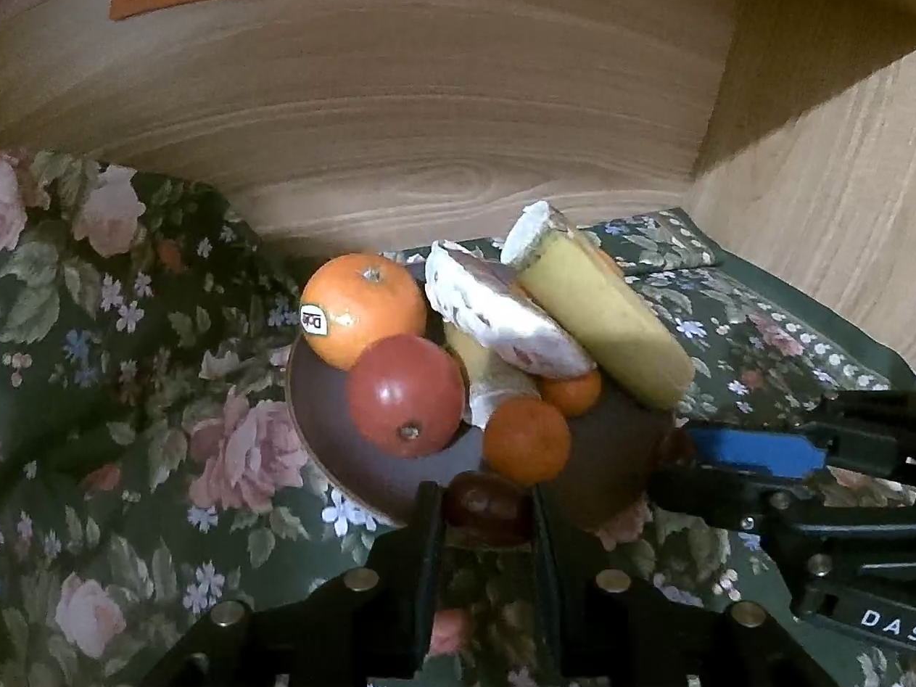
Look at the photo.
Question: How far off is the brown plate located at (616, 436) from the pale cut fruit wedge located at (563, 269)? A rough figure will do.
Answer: My estimate is 0.09 m.

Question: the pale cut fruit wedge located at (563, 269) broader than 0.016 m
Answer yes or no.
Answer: yes

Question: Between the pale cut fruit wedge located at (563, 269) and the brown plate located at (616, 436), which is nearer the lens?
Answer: The pale cut fruit wedge is closest.

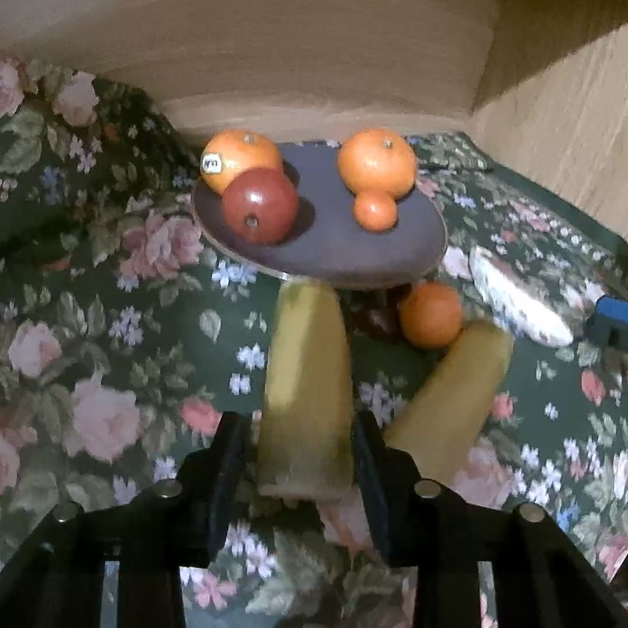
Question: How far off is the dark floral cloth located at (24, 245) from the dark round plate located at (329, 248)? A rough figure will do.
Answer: My estimate is 0.22 m.

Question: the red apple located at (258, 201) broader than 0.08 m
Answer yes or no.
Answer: no

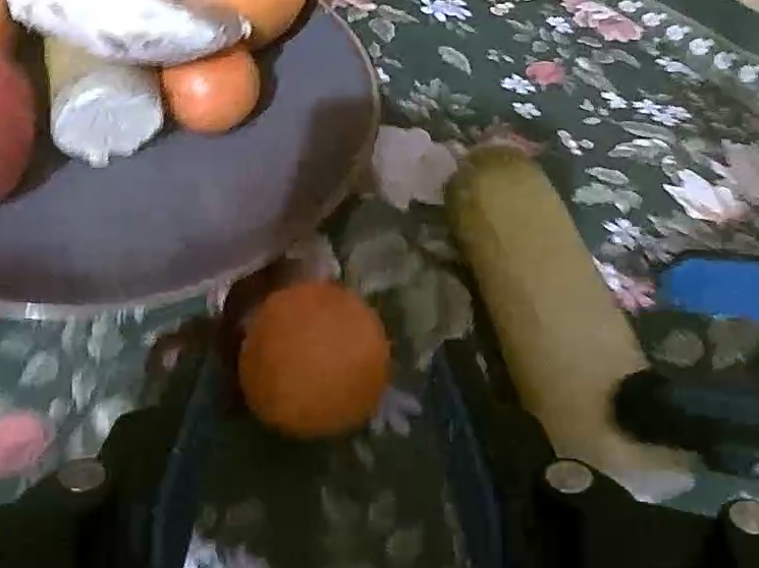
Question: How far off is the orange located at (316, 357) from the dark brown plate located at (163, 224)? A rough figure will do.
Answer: My estimate is 0.08 m.

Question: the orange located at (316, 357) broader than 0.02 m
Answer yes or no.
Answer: yes

